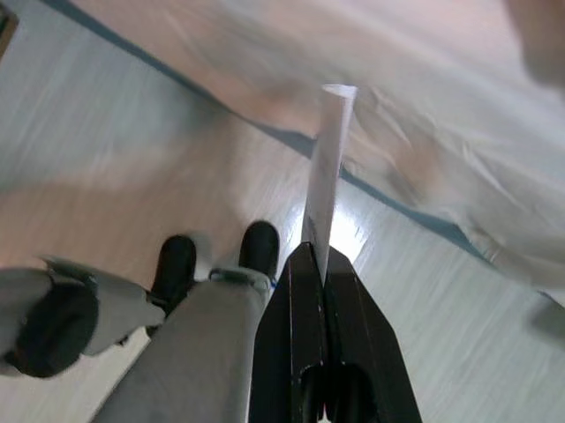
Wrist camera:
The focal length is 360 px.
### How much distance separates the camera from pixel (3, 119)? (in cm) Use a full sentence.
Pixel (3, 119) is at a depth of 61.0 centimeters.

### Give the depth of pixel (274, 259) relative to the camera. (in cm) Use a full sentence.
The depth of pixel (274, 259) is 61.2 centimeters.

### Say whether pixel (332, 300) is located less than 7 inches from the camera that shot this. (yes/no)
Yes

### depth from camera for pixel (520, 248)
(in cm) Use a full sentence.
The range from the camera to pixel (520, 248) is 31.3 centimeters.

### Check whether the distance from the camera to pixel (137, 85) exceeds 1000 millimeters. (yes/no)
No

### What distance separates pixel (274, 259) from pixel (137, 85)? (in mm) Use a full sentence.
The 3D distance between pixel (274, 259) and pixel (137, 85) comes to 385 millimeters.

